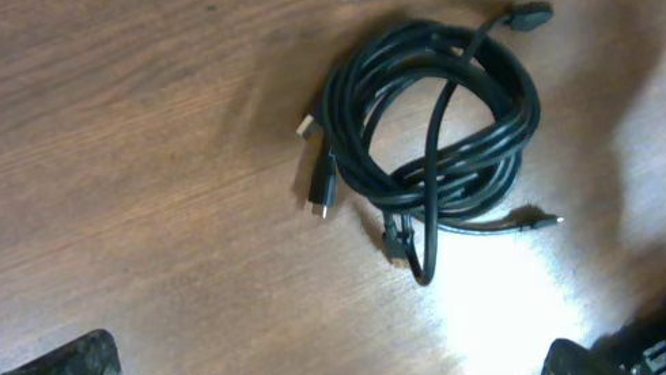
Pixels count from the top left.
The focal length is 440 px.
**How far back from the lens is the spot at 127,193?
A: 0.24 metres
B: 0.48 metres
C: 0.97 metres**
A

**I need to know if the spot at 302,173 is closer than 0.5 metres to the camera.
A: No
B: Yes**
B

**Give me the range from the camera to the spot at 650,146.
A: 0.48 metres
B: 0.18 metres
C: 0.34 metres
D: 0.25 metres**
C

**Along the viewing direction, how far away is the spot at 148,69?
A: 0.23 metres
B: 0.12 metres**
A

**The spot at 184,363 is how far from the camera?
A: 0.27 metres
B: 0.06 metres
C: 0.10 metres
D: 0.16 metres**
A

